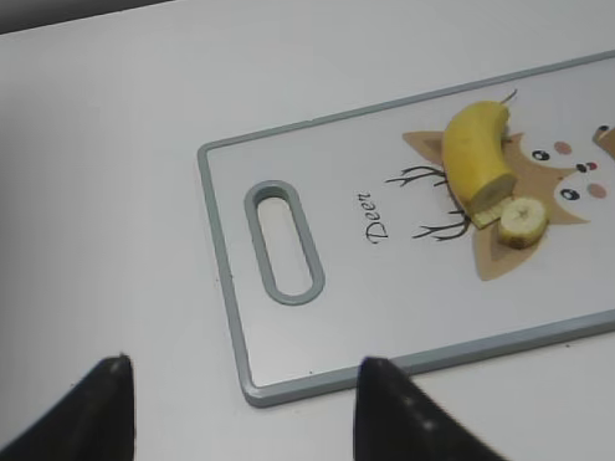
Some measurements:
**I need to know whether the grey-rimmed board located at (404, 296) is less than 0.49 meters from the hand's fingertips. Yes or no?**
yes

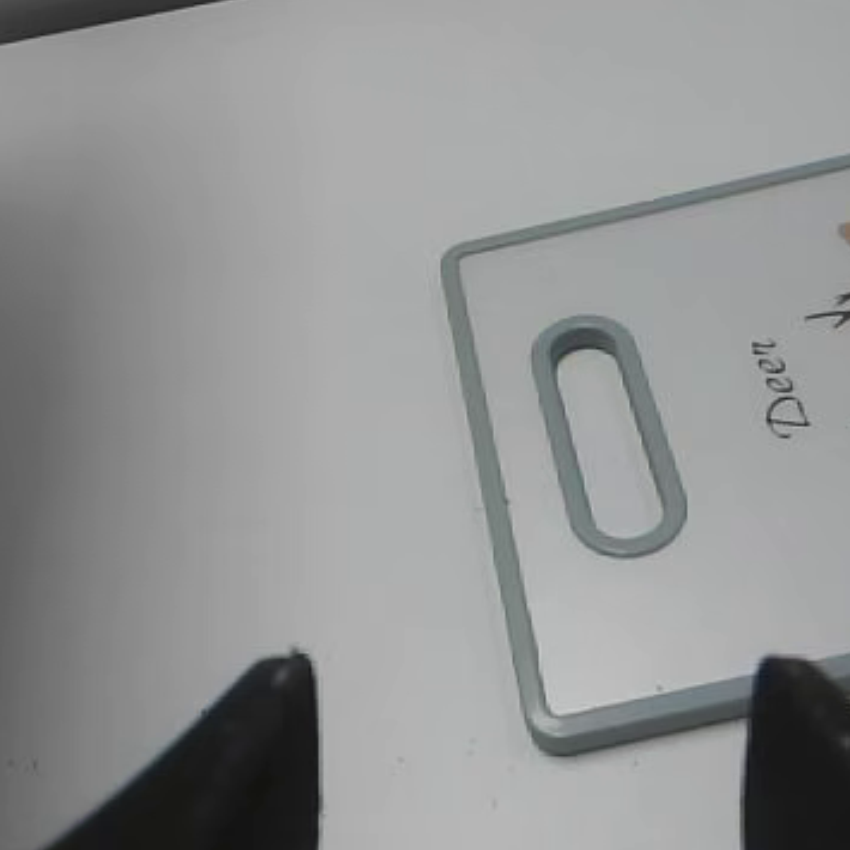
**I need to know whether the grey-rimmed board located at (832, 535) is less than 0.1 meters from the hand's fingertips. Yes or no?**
no

